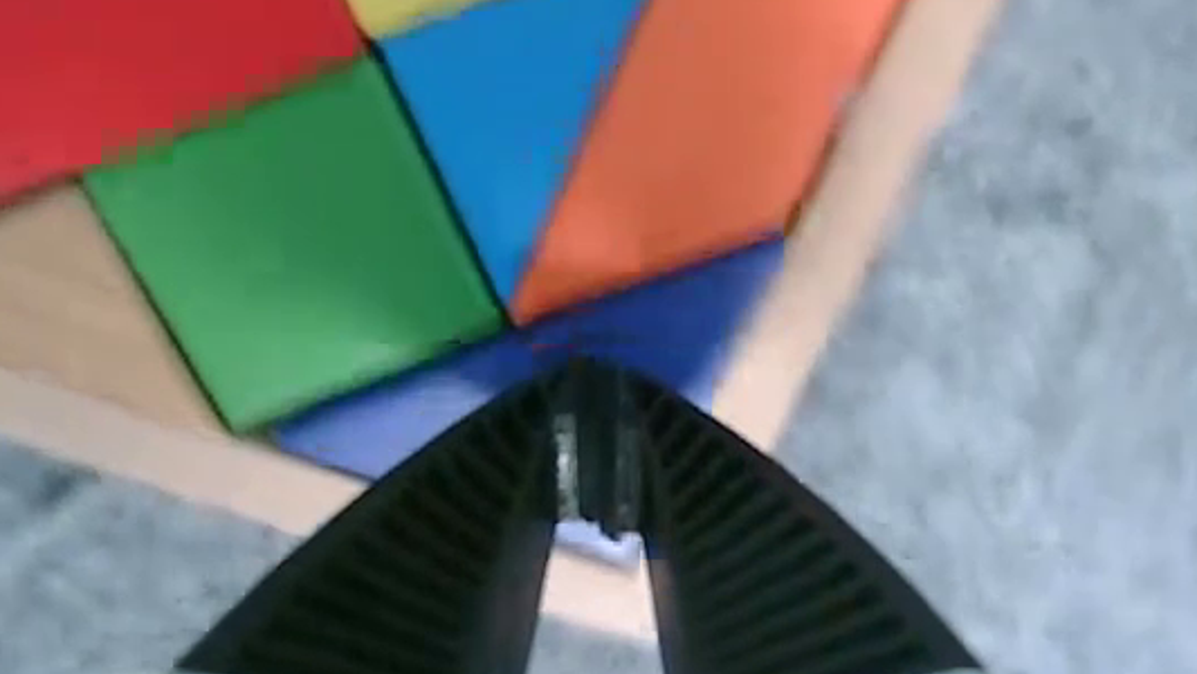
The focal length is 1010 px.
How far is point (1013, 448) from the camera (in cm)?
13.8
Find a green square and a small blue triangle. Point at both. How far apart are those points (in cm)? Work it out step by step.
Green square: at (293, 243), depth ~ 11.5 cm
Small blue triangle: at (501, 77), depth ~ 11.3 cm
Offset in the image plane ~ 3.0 cm
Depth offset = 11.5 - 11.3 = 0.2 cm
Distance = sqrt(offset in the image plane**2 + depth offset**2) = sqrt(3.0**2 + 0.2**2) = 3.0 cm
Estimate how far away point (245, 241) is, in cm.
11.5
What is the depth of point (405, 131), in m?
0.113
